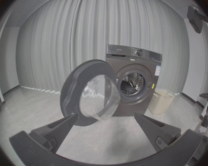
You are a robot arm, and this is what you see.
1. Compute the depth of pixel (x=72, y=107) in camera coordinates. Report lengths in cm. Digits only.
24.4
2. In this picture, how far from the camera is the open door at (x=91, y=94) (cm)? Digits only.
28.1
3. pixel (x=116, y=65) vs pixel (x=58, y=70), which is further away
pixel (x=58, y=70)
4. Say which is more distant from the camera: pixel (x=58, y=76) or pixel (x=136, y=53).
pixel (x=58, y=76)
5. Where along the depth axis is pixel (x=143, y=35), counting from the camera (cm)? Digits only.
79.0
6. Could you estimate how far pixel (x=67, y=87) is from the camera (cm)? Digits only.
22.9
